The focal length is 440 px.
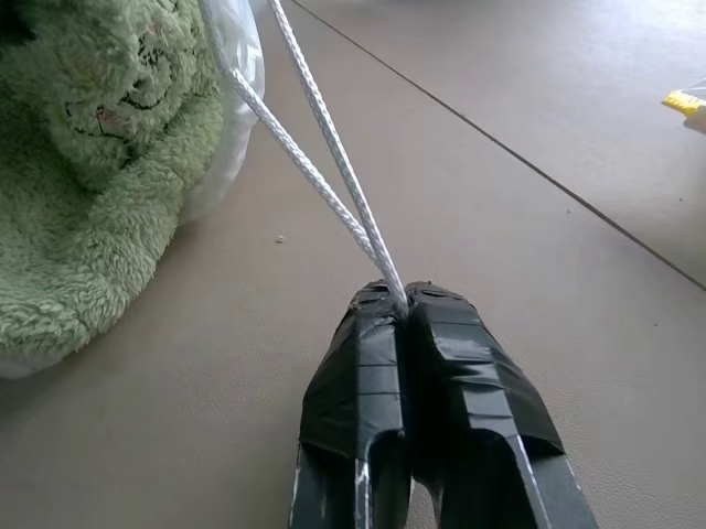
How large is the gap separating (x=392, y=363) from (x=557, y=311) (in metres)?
0.09

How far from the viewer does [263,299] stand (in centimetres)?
13.4

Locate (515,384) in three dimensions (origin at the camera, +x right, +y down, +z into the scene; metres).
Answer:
(0.024, 0.017, 0.061)

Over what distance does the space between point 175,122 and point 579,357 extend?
0.451ft

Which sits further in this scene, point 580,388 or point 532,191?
point 532,191

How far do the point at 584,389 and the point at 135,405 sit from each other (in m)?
0.12

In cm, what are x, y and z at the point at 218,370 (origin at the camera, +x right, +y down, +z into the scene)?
(-3.5, 3.0, 12.0)

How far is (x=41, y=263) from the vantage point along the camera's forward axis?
0.390 ft

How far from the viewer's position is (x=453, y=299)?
9.4 centimetres

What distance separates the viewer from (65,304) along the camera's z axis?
109 mm

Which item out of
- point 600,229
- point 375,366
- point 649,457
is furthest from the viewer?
point 600,229

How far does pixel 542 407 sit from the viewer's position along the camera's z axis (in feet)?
0.20

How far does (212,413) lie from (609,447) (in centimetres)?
9.8

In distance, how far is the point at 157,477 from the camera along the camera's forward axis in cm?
10.3

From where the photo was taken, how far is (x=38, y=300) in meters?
0.11

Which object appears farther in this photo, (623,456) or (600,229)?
(600,229)

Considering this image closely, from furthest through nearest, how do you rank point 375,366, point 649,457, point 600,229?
point 600,229 → point 649,457 → point 375,366

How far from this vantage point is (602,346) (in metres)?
0.12

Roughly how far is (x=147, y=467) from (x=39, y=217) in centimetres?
8.1

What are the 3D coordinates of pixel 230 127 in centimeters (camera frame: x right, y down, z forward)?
(-3.7, -4.4, 14.1)

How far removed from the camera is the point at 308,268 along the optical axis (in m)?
0.14

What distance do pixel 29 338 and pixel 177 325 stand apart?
1.38 inches

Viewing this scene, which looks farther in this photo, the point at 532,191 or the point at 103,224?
the point at 532,191
